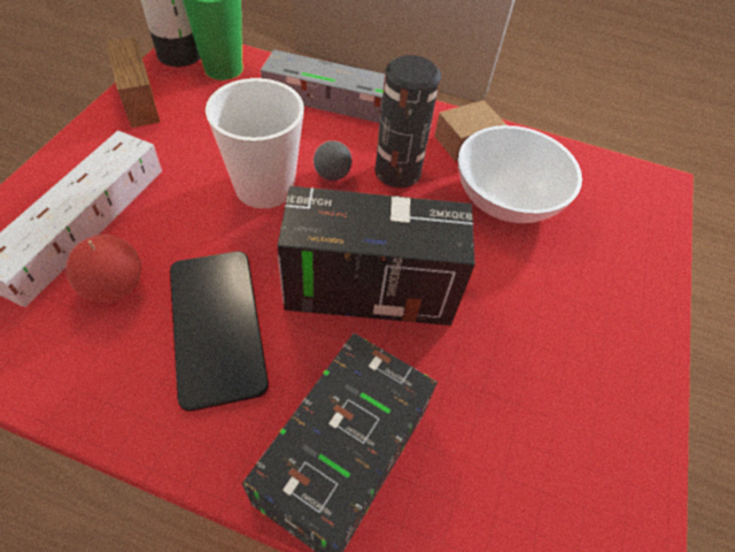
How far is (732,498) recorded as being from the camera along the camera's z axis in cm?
111.1

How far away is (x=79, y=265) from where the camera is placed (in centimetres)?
45.1

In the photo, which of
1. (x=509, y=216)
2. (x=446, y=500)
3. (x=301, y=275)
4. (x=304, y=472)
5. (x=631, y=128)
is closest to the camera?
(x=304, y=472)

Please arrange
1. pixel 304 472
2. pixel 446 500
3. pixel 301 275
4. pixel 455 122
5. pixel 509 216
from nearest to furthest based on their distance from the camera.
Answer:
1. pixel 304 472
2. pixel 446 500
3. pixel 301 275
4. pixel 509 216
5. pixel 455 122

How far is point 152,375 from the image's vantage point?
1.489ft

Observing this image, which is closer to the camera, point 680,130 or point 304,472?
point 304,472

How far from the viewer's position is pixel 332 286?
0.46 metres

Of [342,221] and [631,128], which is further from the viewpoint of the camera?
[631,128]

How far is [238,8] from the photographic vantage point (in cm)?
62.8

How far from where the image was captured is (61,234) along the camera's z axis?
19.23 inches

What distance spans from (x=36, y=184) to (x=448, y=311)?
1.469ft

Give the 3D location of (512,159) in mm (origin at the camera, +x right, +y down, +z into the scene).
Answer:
(167, -134, 619)

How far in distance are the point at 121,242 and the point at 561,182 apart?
1.475 ft

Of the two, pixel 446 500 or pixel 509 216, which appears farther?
pixel 509 216

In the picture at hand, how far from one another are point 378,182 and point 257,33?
5.304 ft

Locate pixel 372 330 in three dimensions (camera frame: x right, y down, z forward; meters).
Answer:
(0.005, 0.050, 0.494)

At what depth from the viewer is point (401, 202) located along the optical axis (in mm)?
456

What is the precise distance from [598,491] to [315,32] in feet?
5.78

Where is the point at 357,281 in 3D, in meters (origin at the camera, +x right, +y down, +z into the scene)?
(-0.008, 0.004, 0.452)

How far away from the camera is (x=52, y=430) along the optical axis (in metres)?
0.42

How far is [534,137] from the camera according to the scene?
60.3 cm

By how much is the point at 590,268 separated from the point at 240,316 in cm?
35.3

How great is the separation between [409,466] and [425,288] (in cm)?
14.4
